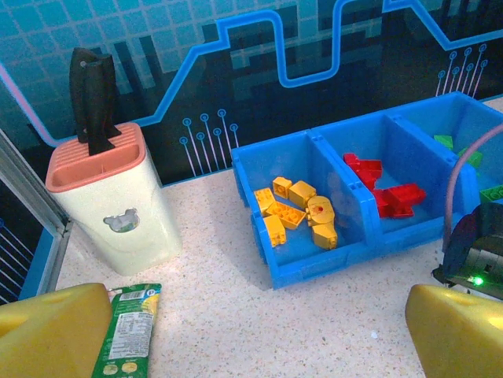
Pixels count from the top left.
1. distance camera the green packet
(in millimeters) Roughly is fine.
384 mm or so.
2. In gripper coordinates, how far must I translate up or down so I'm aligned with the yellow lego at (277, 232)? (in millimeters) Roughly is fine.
You'd move 215 mm down.
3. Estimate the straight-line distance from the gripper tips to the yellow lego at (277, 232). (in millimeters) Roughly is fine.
approx 404 mm
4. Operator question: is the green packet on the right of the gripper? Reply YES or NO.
NO
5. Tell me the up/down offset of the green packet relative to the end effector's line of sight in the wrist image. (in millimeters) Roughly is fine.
You need 294 mm down.
